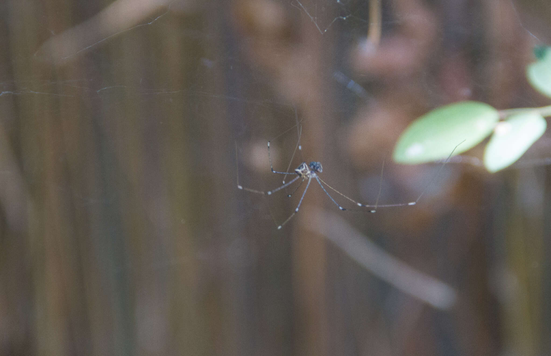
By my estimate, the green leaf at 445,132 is 7 centimetres from the camera.
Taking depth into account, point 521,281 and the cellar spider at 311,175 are 5 centimetres apart.
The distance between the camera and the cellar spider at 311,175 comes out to 8 centimetres.
